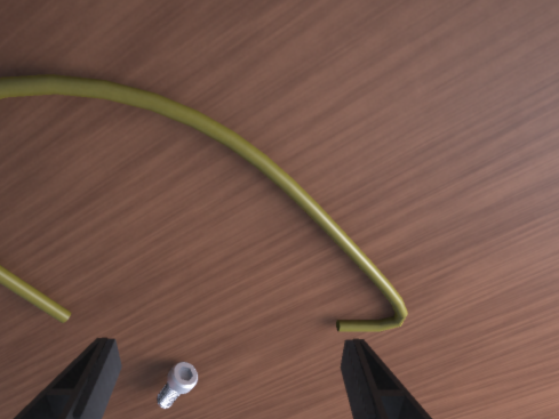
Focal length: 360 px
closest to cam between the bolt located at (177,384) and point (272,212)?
Point (272,212).
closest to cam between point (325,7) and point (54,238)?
Point (325,7).
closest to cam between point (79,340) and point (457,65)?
Point (457,65).
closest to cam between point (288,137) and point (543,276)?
Point (288,137).
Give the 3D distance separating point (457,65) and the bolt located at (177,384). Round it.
Around 7 in.
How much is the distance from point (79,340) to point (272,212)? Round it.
Straight line: 5 in.
